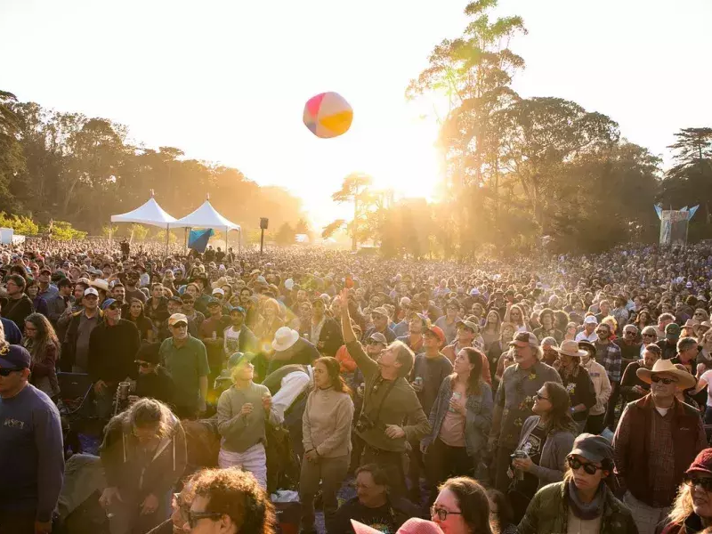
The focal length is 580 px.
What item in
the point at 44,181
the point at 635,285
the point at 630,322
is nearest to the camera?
the point at 630,322

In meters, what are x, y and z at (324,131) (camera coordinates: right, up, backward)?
(-0.35, 1.52, -6.47)

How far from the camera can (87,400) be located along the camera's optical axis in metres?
5.33

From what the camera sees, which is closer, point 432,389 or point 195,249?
point 432,389

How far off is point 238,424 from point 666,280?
59.7 ft

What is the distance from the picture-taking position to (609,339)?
6897 millimetres

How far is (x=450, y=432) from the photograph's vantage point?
4.54m

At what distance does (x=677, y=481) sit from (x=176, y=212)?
78319 millimetres

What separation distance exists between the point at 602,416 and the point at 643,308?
562cm

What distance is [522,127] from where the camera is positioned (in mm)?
38233

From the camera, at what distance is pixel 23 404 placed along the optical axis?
3080 millimetres

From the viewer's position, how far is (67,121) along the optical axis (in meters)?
59.6

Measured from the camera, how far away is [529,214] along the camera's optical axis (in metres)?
38.4

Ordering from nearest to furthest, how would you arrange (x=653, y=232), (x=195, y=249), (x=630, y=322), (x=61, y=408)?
(x=61, y=408) → (x=630, y=322) → (x=195, y=249) → (x=653, y=232)

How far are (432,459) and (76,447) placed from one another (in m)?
3.12

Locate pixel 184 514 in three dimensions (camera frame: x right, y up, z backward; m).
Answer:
(-0.63, -0.91, -2.12)

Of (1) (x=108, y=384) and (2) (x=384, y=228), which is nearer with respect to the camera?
(1) (x=108, y=384)

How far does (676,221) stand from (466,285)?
83.8ft

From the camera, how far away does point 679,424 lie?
338cm

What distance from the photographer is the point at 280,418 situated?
4.60 meters

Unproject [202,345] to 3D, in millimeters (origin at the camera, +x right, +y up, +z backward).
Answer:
(-1404, -720, -5272)

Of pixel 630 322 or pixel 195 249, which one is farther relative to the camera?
pixel 195 249

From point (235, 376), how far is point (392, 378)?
1189 mm
